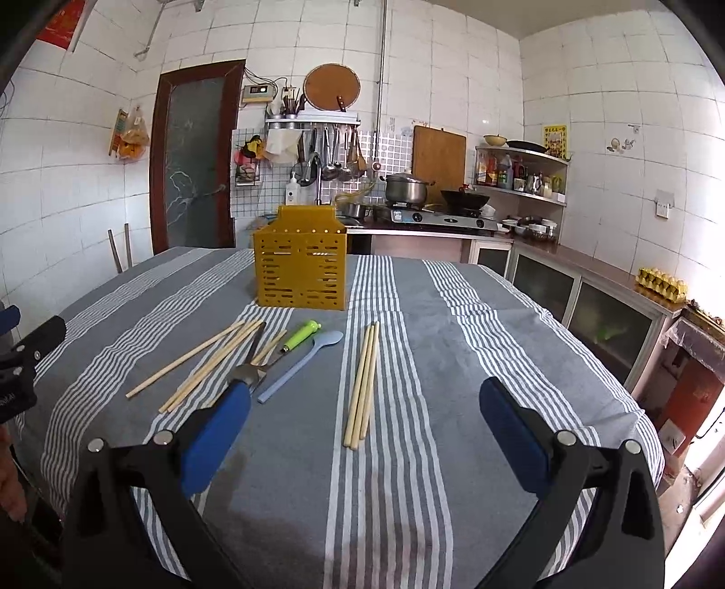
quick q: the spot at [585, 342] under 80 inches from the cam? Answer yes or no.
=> Yes.
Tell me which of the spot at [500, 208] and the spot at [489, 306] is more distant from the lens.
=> The spot at [500, 208].
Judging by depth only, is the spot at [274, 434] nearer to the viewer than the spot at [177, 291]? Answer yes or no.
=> Yes.
